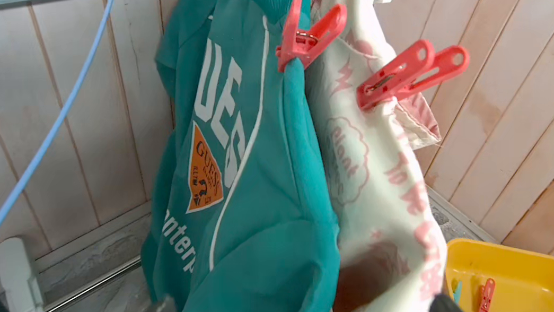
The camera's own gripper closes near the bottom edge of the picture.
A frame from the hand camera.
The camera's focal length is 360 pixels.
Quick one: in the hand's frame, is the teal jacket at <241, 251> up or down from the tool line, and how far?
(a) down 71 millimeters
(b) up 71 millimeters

a

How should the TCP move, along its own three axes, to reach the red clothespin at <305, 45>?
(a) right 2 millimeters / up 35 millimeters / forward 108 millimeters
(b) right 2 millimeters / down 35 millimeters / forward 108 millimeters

a

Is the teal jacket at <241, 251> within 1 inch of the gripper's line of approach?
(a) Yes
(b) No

b

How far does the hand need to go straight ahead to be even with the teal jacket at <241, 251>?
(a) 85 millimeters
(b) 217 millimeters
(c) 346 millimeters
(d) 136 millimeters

a

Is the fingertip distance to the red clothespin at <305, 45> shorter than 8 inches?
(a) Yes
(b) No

a

